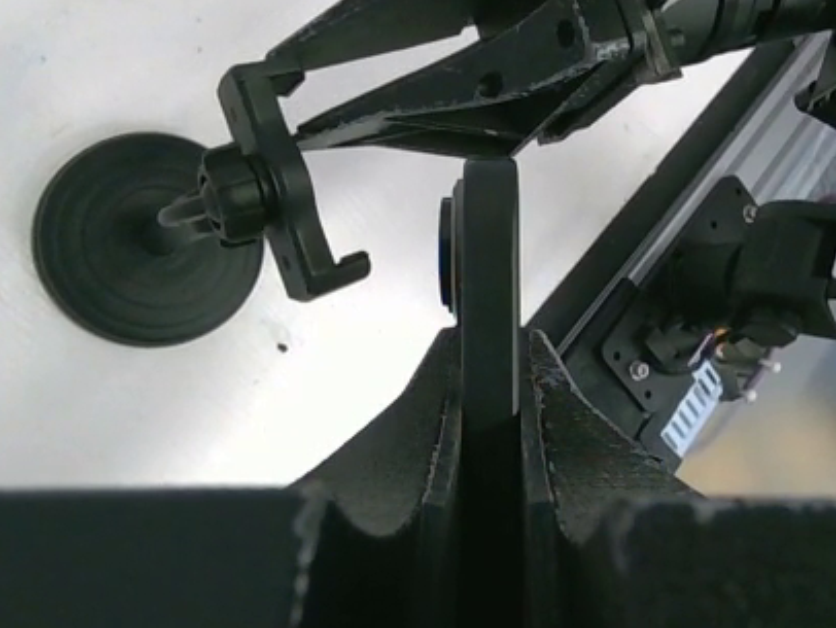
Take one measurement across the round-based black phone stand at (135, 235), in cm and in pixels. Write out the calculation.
True span ≈ 10.8 cm
Endpoints: (86, 151), (194, 336)
Span in the image = √((194 - 86)² + (336 - 151)²) = 214 px
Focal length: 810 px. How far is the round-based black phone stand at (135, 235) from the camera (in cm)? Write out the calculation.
Depth = focal length · true span / span in the image = 810 · 10.8 / 214 = 40.9 cm
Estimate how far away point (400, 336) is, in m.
0.496
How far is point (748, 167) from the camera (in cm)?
66.4
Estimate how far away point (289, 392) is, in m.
0.457
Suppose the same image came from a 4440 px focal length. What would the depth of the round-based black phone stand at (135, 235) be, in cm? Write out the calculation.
Depth = focal length · true span / span in the image = 4440 · 10.8 / 214 = 224.1 cm
